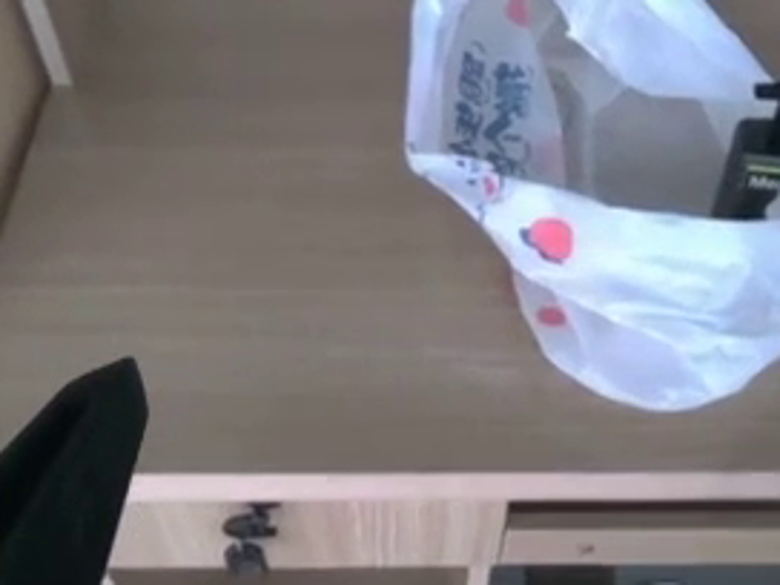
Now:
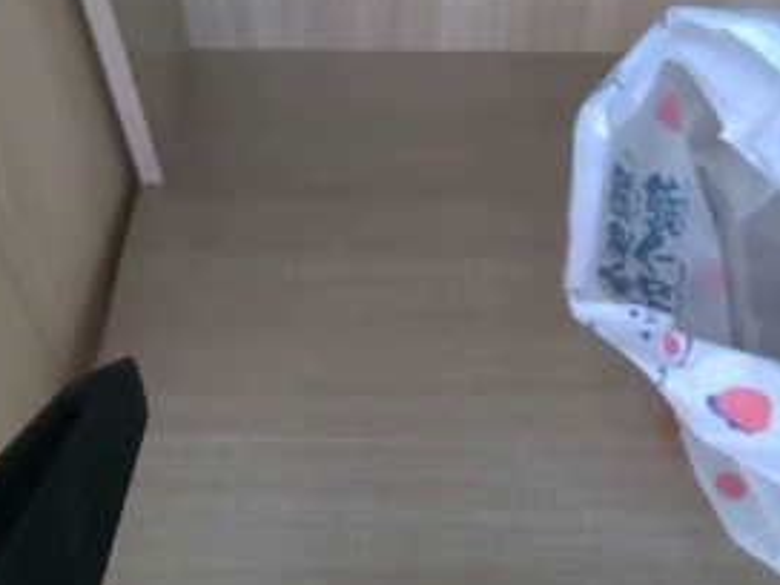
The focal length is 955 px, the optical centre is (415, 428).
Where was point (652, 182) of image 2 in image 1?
[500, 69]
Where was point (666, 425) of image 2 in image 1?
[505, 277]
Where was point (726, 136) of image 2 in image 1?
[573, 34]
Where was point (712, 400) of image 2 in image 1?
[524, 232]
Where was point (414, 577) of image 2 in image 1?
[271, 399]
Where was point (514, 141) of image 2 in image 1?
[395, 52]
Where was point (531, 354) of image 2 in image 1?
[393, 223]
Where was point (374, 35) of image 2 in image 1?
out of view
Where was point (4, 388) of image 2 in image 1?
out of view
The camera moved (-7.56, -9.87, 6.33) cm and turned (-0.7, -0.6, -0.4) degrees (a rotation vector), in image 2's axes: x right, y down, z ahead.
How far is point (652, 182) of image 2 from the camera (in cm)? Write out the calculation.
Same point in image 1: (500, 69)
Lens distortion: small
Without the rotation = (500, 69) rotated by (0.7, 0.6, 0.4) degrees = (513, 56)
Shift in x = 513 - 652 = -139 px
Pixels from centre = 513 - 415 = 98 px
Depth = (focal length × move right - pixels from centre × move ahead) / shift = (955 × (-7.56) - 98 × 6.33) / (-139) = (-7219.8 - 620.34) / (-139) = -7840.14 / (-139) = 56.4 cm
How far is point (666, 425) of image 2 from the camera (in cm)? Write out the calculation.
Same point in image 1: (505, 277)
Lens distortion: small
Without the rotation = (505, 277) rotated by (0.7, 0.6, 0.4) degrees = (516, 266)
Shift in y = 266 - 425 = -159 px
Pixels from centre = 266 - 428 = -162 px
Depth = (focal length × move down - pixels from centre × move ahead) / shift = (955 × (-9.87) - (-162) × 6.33) / (-159) = (-9425.85 - (-1025.46)) / (-159) = -8400.39 / (-159) = 52.8 cm
